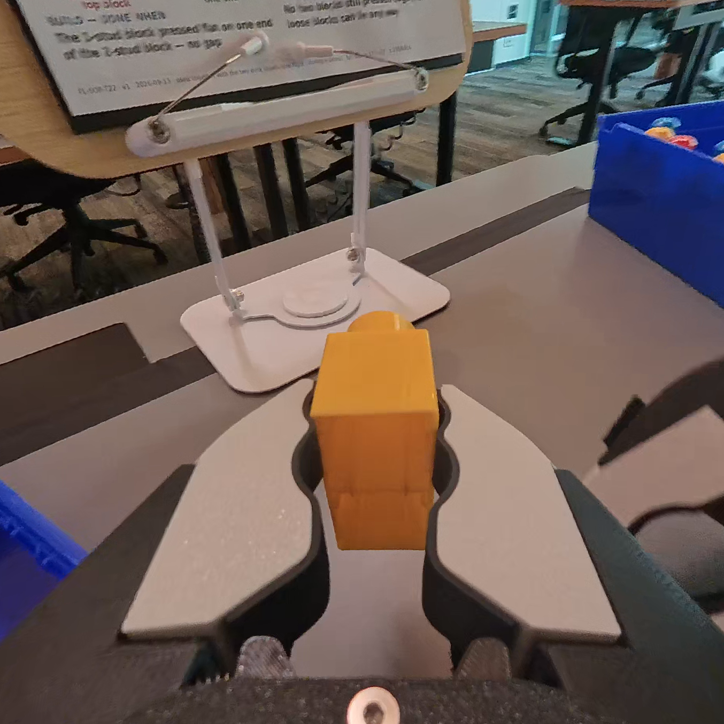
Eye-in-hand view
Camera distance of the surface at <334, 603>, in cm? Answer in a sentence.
Measured from the camera, the surface at <334, 603> is 20.7cm away.
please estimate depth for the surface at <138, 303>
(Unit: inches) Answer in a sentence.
Along the camera's viewing axis, the surface at <138, 303> is 18.4in out.
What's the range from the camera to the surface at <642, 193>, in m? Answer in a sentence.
Looking through the camera, the surface at <642, 193> is about 0.452m away.
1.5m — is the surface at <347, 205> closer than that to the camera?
no
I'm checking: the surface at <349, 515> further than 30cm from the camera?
no
